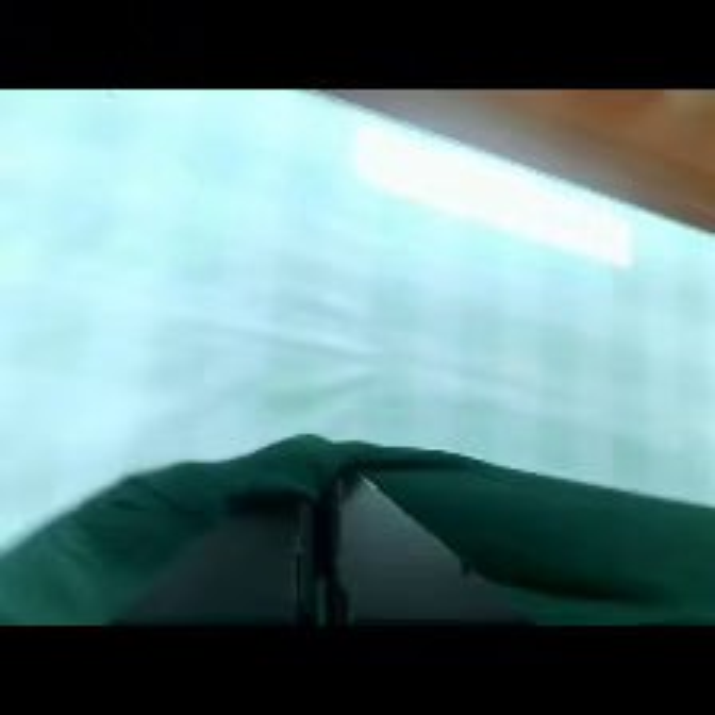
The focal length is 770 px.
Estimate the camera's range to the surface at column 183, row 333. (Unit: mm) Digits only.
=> 490
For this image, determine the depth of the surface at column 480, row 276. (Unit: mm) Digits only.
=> 601
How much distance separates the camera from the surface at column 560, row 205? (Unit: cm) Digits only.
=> 65
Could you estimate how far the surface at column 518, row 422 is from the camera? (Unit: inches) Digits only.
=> 23
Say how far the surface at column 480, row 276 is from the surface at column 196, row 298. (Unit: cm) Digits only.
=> 23
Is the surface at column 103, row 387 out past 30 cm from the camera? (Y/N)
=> Y.
